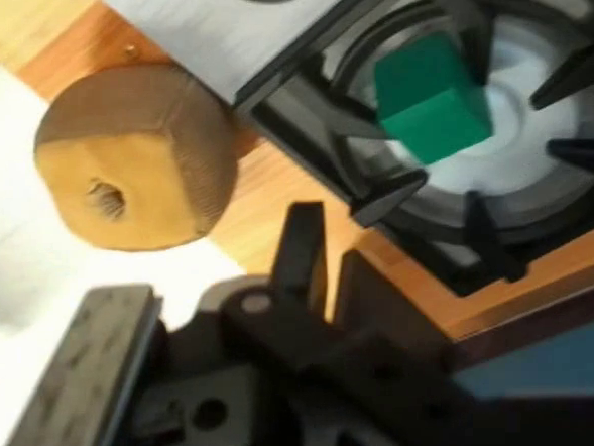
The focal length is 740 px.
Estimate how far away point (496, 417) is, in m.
0.082
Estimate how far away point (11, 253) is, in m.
1.230
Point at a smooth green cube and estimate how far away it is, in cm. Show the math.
Location: (433, 106)
Edge pixels: (405, 46), (453, 154)
Apparent size = √((453 − 405)² + (154 − 46)²) = 118 px
Real size ≈ 4.1 cm
Distance from the camera = focal length × real size ÷ apparent size = 740 × 4.1 ÷ 118 = 25.7 cm
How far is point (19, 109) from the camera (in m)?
1.031
